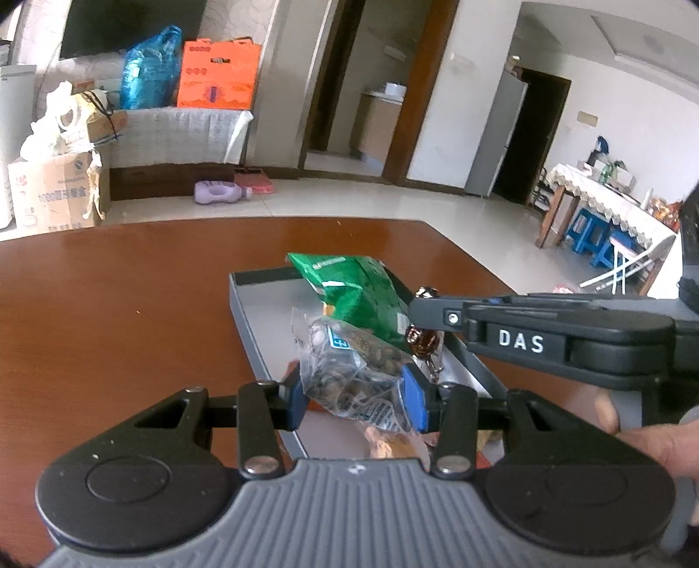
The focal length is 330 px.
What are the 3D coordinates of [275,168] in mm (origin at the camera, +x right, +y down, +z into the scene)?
(-574, -880, 2164)

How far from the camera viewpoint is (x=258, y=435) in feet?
0.230

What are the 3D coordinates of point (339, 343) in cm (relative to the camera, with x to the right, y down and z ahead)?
(-0.7, 2.4, 15.0)

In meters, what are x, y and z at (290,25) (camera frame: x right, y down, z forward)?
(-0.419, -1.731, 1.555)

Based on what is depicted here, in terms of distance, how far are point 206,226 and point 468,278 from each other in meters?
0.410

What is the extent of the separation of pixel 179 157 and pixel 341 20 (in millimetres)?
2638

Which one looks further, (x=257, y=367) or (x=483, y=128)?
(x=483, y=128)

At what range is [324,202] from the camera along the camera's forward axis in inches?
79.23

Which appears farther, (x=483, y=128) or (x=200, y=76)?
(x=483, y=128)

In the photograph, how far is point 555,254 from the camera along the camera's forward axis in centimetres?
255.9

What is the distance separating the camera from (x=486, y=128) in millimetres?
2945

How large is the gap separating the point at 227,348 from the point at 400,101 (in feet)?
10.796

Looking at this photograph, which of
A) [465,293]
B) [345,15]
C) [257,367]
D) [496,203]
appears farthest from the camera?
[496,203]

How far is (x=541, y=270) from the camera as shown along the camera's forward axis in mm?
2098

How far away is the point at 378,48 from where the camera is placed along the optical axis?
2.990m

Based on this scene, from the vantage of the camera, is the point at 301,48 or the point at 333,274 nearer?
the point at 333,274

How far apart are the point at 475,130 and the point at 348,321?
10.961ft

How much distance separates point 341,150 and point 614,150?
143.36 inches

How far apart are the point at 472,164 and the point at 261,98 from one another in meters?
2.283

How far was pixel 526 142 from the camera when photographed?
12.869 feet

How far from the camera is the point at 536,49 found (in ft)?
10.884

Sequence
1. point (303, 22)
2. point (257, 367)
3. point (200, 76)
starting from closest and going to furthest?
point (257, 367)
point (200, 76)
point (303, 22)

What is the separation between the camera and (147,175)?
4.705ft
